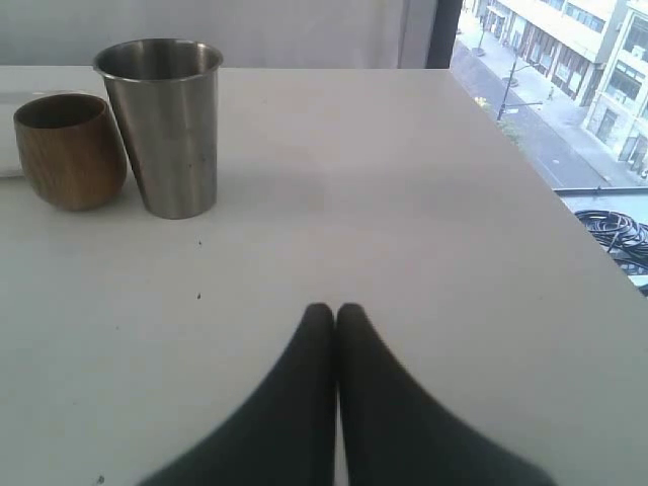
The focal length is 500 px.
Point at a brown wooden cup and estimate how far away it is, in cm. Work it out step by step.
Position in the image: (73, 157)
Edges: (57, 95), (85, 208)
Size in the image = √((85 - 57)² + (208 - 95)²) = 116 px
Actual size ≈ 9.3 cm
Depth = focal length × actual size / size in the image = 500 × 9.3 / 116 = 40.1 cm
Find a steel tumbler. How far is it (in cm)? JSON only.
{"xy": [160, 81], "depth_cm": 32.4}
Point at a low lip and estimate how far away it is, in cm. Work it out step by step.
Position in the image: (219, 55)
Edges: (93, 60), (222, 60)
Size in the image = 222 - 93 = 129 px
Actual size ≈ 8.8 cm
Depth = focal length × actual size / size in the image = 500 × 8.8 / 129 = 34.1 cm
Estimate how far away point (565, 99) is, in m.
2.08
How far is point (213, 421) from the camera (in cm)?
27.0
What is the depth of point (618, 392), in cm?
30.6
